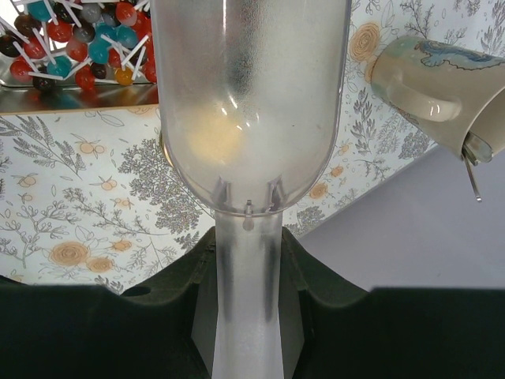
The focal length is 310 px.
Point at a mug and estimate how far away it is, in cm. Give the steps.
Position in the image: (446, 87)
Edges: (431, 138), (454, 46)
Size in pixels = √((454 - 431)² + (138 - 46)²) = 95 px
Physical size ≈ 9.0 cm
Depth = focal length × physical size / size in pixels = 310 × 9.0 / 95 = 29.4 cm
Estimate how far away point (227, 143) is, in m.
0.09
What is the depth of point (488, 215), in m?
0.46
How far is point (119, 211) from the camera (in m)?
0.34
